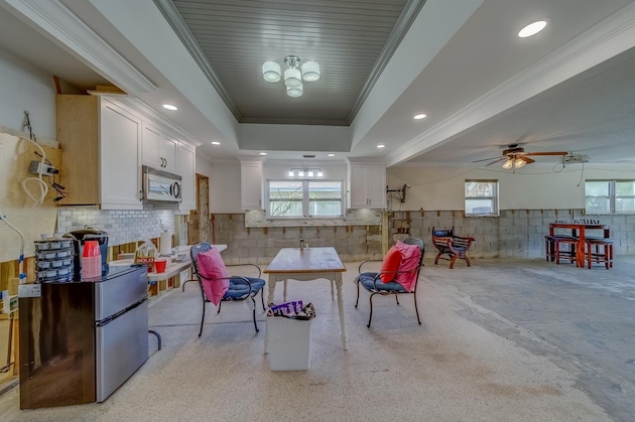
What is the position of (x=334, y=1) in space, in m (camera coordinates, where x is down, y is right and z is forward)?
(-1.68, 0.13, 2.00)

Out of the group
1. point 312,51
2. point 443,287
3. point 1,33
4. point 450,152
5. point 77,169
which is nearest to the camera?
point 1,33

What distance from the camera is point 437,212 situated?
21.4 feet

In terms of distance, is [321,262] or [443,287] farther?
[443,287]

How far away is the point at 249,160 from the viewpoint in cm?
535

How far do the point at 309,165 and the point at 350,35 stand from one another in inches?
142

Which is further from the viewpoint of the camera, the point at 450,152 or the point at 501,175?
the point at 501,175

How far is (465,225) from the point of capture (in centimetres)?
656

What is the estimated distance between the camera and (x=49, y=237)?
1.95m

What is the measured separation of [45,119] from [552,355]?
16.1 feet

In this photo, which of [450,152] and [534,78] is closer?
[534,78]

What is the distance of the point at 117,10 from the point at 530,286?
6058 mm

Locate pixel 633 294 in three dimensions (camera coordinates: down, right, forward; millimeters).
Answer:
(1267, 4790, 3784)

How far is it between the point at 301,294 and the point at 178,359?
6.25 ft

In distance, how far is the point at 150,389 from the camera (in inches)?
75.4

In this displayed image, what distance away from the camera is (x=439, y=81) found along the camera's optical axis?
219 cm

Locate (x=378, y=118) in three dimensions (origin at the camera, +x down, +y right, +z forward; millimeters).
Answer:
(-1159, 764, 3135)

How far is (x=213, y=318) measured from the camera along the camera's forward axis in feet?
10.1

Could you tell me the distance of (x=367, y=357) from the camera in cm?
228

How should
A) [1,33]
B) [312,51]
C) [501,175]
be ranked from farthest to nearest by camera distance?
[501,175] > [312,51] > [1,33]

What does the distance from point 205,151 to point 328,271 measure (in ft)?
12.4

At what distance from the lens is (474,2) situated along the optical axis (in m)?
1.41

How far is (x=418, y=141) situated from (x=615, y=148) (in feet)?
14.4
